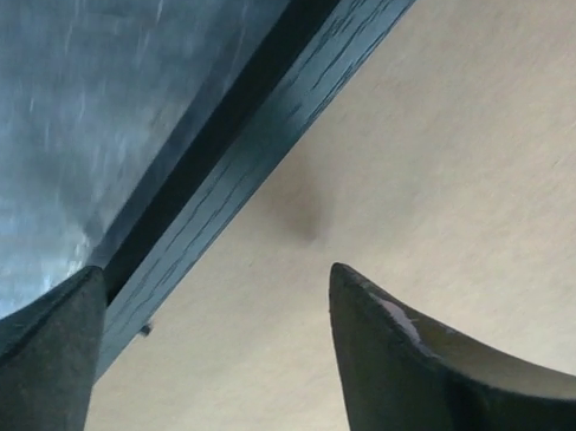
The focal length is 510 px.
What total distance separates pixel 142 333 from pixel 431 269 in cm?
11.0

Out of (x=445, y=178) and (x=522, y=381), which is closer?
(x=522, y=381)

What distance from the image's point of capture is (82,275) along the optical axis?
0.407ft

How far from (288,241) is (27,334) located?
9.4 centimetres

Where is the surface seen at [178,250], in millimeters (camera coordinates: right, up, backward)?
(-33, -11, -149)

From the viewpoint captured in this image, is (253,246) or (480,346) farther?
(253,246)

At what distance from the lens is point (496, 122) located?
0.519 feet

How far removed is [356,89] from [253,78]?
0.093 ft

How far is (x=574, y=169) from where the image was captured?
0.608 ft

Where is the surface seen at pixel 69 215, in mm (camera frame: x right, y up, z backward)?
(-61, 0, -136)

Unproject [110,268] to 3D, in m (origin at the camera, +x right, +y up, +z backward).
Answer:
(-0.056, -0.017, -0.154)

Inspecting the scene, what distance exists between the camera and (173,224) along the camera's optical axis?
14.0 cm

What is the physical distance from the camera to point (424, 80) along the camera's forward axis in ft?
0.455

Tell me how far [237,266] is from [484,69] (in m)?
0.092

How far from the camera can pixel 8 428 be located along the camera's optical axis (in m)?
0.075

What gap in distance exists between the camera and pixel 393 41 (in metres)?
0.127

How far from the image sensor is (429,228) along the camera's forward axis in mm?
183

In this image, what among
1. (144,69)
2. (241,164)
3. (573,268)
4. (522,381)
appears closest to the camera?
(522,381)

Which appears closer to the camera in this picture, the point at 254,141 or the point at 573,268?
the point at 254,141

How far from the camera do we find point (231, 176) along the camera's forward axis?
0.441 ft

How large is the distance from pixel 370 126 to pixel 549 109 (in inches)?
2.24

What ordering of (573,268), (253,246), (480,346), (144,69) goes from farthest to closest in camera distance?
1. (573,268)
2. (253,246)
3. (144,69)
4. (480,346)

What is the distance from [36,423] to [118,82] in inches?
2.89
